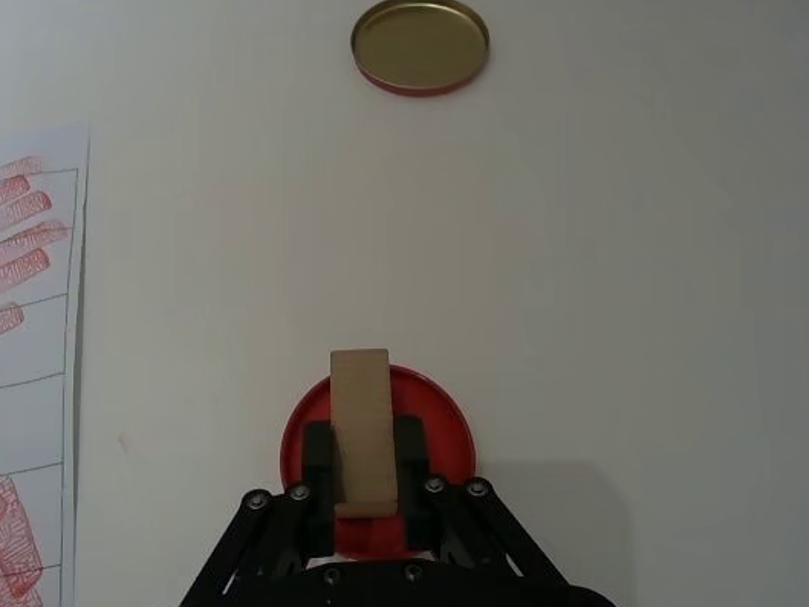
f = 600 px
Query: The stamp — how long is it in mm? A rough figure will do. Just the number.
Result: 46
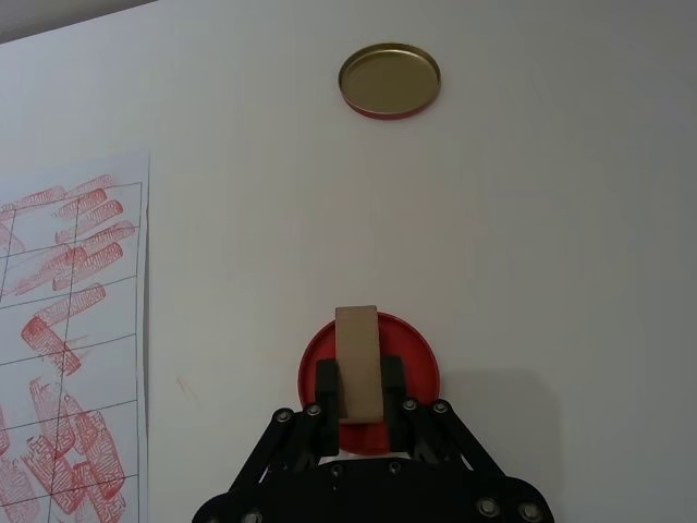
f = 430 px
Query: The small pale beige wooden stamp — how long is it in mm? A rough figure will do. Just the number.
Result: 43
